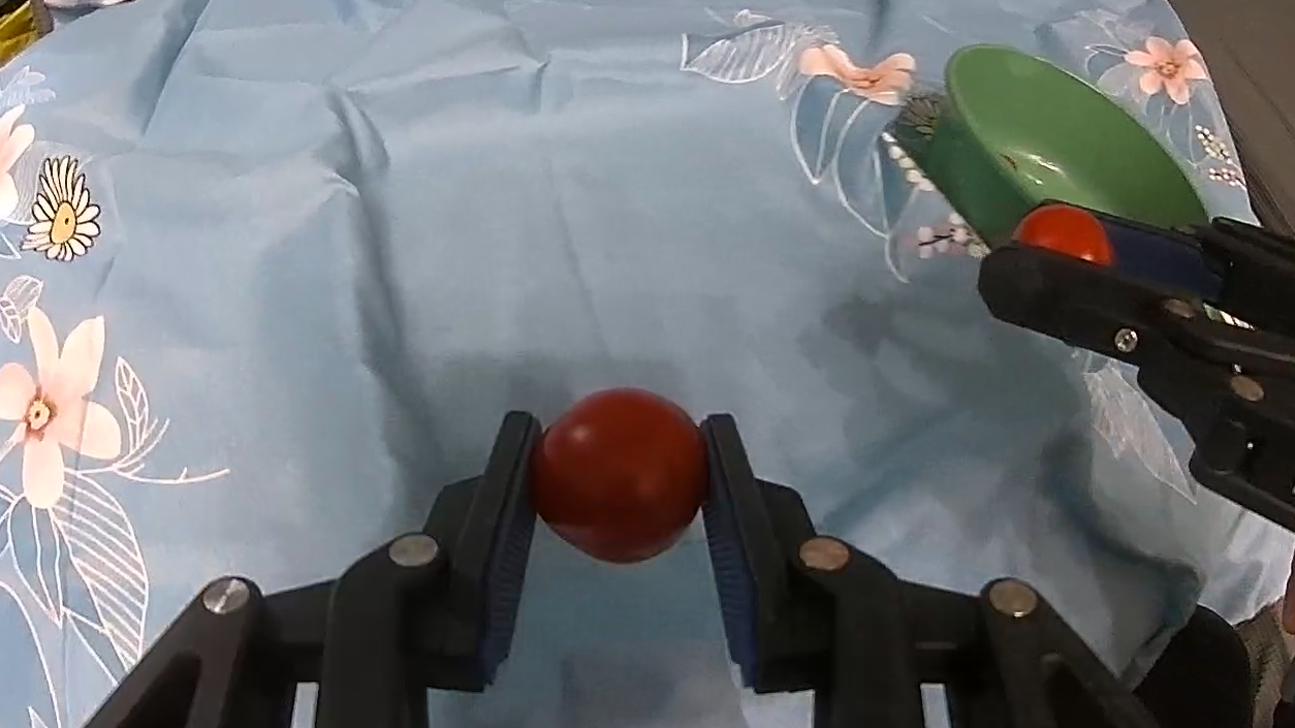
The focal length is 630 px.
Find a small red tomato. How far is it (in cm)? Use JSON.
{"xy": [622, 463], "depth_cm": 9.8}
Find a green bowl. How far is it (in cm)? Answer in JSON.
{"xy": [1023, 136], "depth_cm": 37.4}
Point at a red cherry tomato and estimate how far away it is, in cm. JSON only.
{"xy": [1069, 229], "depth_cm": 12.4}
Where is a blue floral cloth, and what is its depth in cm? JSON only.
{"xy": [398, 127], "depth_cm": 30.1}
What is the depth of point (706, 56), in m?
0.36
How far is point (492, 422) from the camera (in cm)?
22.1
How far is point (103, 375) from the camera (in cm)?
19.2
